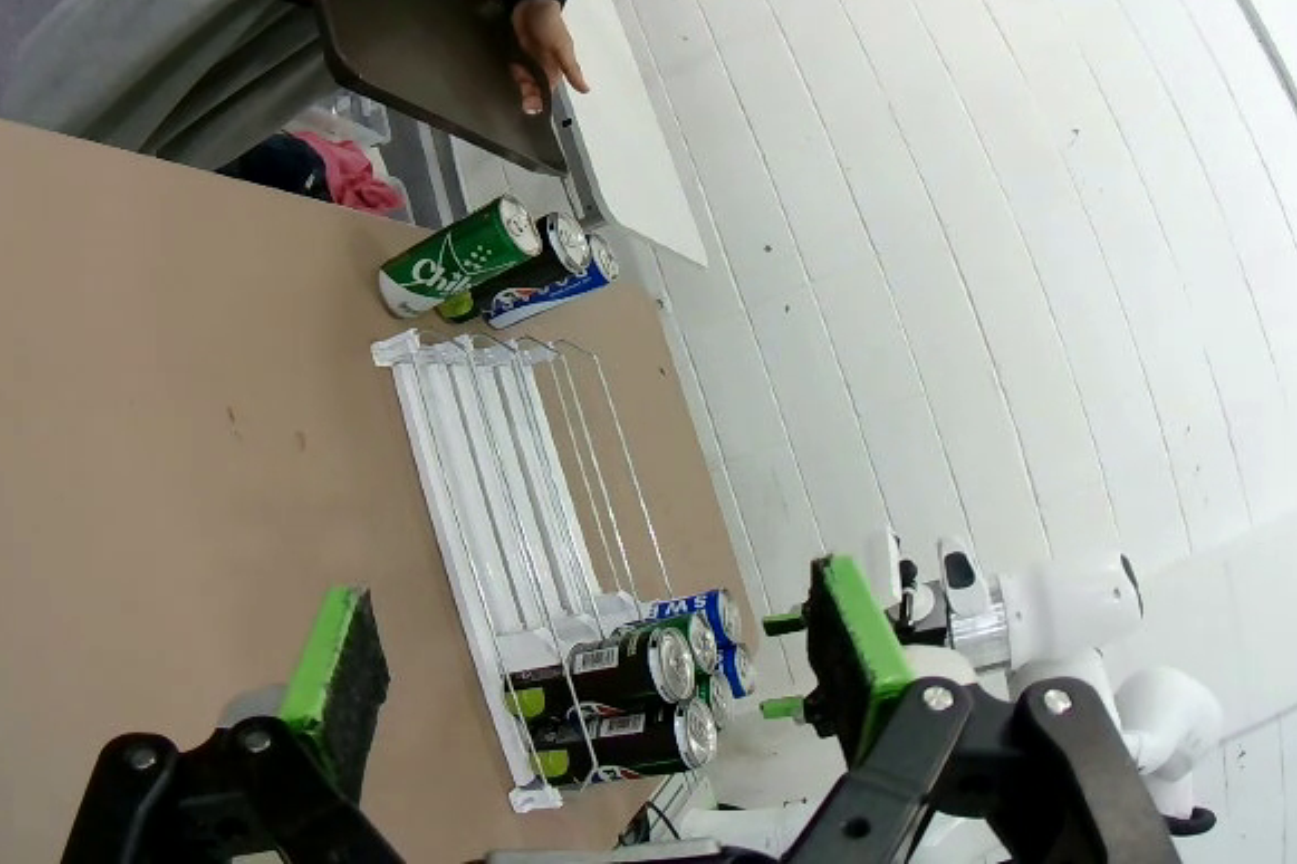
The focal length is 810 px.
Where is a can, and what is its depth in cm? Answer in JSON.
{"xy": [498, 237], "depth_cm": 58.1}
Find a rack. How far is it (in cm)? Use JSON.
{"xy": [514, 423], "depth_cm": 73.2}
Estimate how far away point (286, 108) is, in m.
0.918
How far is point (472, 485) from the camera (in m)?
0.637
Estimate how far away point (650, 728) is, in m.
0.524
